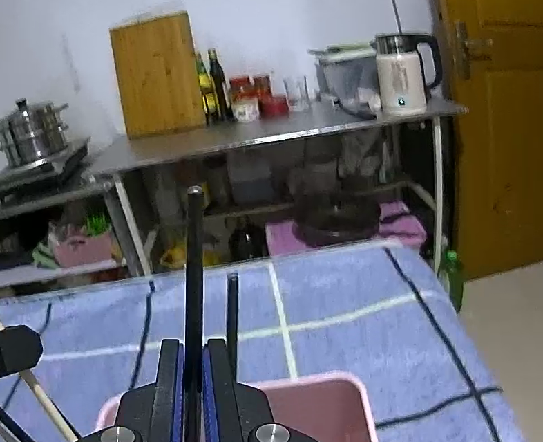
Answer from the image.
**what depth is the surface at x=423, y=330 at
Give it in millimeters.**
The distance between the lens and the surface at x=423, y=330 is 421 millimeters.

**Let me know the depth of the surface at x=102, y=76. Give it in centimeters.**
Seen from the camera, the surface at x=102, y=76 lies at a depth of 148 centimeters.

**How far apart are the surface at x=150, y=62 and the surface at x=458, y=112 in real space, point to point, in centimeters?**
The surface at x=458, y=112 lies at a distance from the surface at x=150, y=62 of about 107 centimeters.

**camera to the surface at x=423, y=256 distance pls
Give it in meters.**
The surface at x=423, y=256 sits 1.43 meters from the camera.

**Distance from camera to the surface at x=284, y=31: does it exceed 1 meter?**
yes

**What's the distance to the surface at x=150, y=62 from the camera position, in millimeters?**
The camera is separated from the surface at x=150, y=62 by 1444 millimeters.

